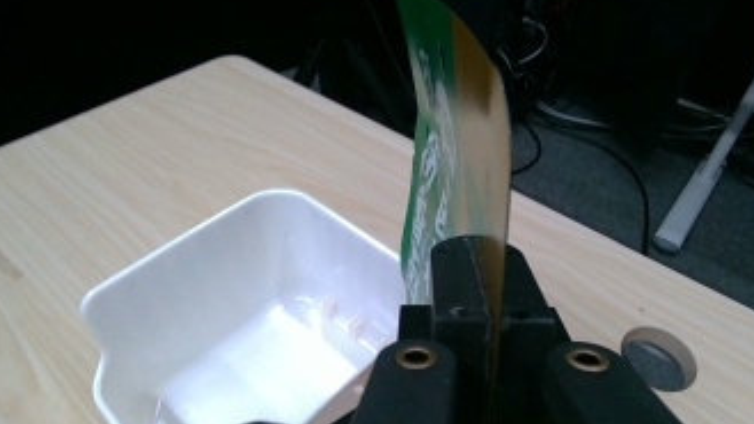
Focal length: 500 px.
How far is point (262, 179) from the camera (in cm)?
43.1
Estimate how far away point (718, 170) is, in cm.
139.6
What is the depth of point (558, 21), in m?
1.50
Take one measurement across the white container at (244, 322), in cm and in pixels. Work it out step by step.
Real span ≈ 15.7 cm
Opposite edges: (107, 416), (389, 250)
Apparent span = √((389 - 107)² + (416 - 250)²) = 327 px
